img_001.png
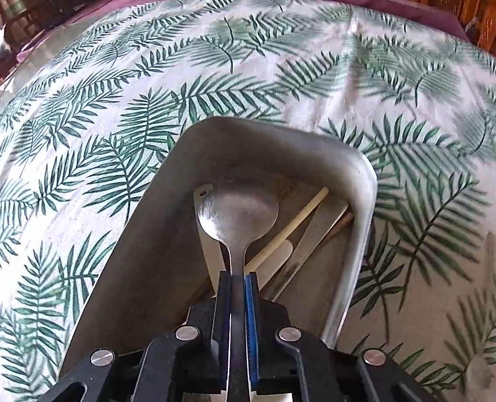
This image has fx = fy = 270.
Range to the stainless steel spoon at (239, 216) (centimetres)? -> 13.8 centimetres
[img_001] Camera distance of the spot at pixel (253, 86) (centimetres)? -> 26.9 centimetres
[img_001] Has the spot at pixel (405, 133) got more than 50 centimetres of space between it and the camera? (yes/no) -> No
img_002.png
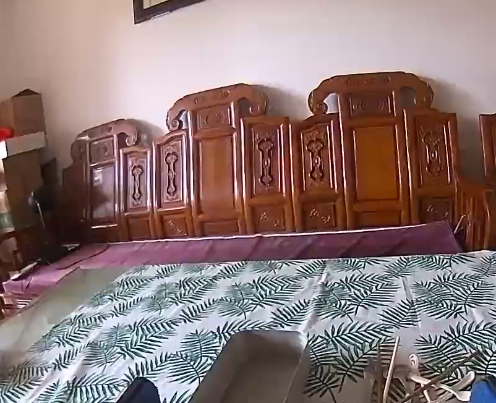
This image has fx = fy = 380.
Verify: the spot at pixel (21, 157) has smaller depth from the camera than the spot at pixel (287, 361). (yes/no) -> No
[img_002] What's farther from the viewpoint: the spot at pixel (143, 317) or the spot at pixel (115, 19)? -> The spot at pixel (115, 19)
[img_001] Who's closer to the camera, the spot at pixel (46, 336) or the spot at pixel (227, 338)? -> The spot at pixel (227, 338)
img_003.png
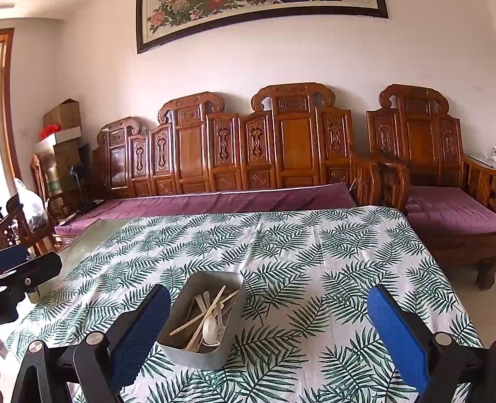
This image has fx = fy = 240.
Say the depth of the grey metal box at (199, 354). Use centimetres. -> 30.6 centimetres
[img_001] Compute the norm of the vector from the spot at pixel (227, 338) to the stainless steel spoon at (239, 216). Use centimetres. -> 7.0 centimetres
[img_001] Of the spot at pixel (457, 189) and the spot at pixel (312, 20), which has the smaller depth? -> The spot at pixel (457, 189)
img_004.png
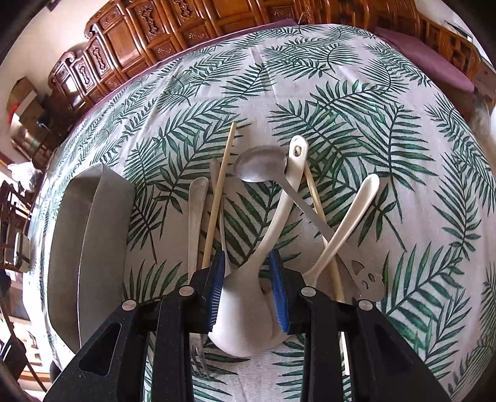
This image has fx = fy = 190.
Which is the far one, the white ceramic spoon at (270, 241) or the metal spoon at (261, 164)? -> The metal spoon
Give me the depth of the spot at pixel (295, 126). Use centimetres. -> 16.9 centimetres
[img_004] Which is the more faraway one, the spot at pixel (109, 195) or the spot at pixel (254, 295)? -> The spot at pixel (109, 195)
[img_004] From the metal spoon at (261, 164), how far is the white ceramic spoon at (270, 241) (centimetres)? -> 6.7 centimetres
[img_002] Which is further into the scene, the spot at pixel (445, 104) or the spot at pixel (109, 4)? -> The spot at pixel (109, 4)
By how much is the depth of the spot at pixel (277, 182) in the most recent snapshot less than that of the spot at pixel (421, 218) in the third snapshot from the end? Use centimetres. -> 128.3 centimetres
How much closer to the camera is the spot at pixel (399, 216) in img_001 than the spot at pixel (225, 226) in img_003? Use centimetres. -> 64.4 centimetres
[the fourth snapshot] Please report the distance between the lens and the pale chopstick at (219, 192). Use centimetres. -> 16.0 centimetres
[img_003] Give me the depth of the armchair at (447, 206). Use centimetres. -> 89.4 centimetres
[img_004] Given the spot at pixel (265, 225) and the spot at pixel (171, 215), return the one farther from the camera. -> The spot at pixel (171, 215)
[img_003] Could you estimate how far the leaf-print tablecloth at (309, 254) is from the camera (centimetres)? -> 60.6 centimetres
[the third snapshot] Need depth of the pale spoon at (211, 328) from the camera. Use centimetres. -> 38.1 centimetres
